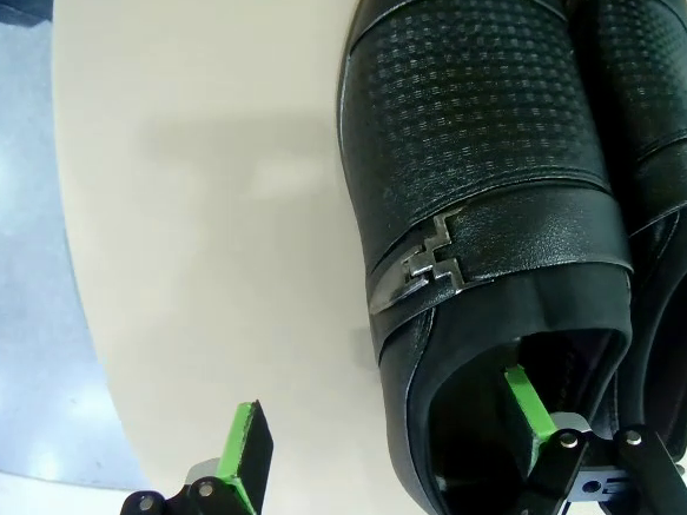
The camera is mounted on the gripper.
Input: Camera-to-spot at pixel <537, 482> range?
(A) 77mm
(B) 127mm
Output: A
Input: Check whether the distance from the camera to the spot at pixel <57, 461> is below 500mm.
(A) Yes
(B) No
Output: B
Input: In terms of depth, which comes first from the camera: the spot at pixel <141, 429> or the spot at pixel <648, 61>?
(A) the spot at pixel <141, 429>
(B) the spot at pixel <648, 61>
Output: B
